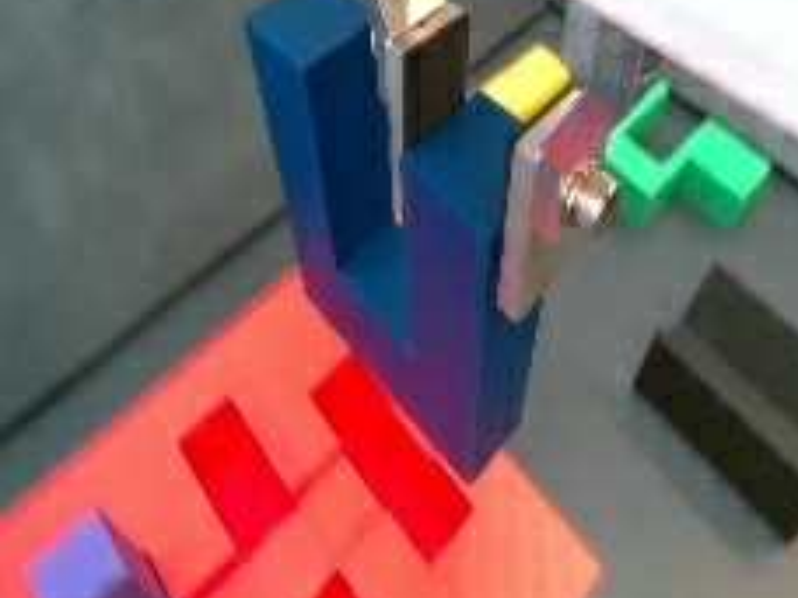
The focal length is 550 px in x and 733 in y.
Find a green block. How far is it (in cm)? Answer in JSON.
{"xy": [715, 169], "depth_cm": 44.5}
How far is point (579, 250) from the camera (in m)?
0.45
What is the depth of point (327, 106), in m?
0.18
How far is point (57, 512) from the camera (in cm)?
28.9
